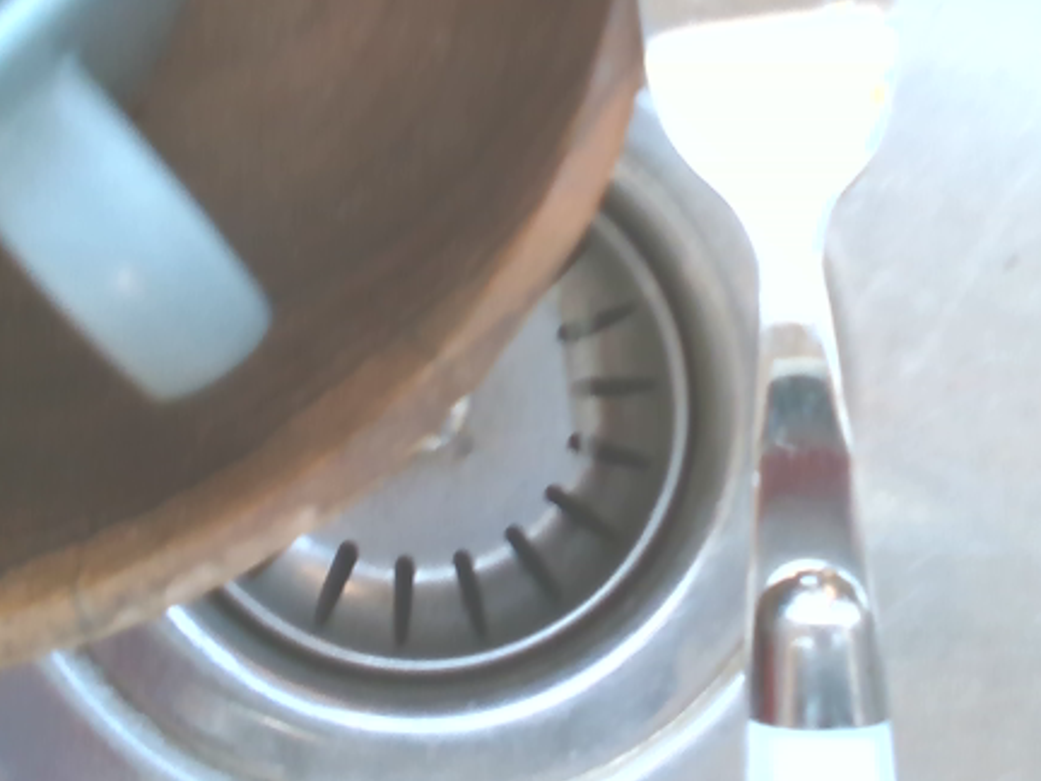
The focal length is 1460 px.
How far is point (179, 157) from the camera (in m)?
0.20
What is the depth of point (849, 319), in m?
0.22
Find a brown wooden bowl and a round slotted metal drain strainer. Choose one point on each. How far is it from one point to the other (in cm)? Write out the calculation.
Brown wooden bowl: pixel (391, 90), depth ~ 19.5 cm
Round slotted metal drain strainer: pixel (521, 512), depth ~ 21.5 cm
Difference in the image plane ~ 6.2 cm
Depth difference = 21.5 - 19.5 = 2.0 cm
Total distance = sqrt(difference in the image plane**2 + depth difference**2) = sqrt(6.2**2 + 2.0**2) = 6.5 cm
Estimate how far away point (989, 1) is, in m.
0.22
